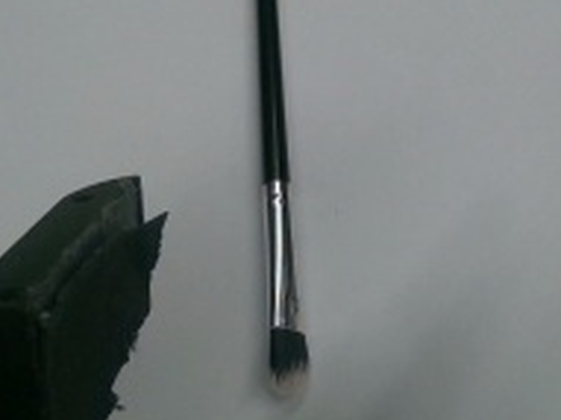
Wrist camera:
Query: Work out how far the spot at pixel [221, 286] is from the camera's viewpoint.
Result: 15.5 cm
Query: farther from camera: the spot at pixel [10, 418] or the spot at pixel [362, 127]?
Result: the spot at pixel [362, 127]
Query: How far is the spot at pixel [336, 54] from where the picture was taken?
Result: 19.9 cm
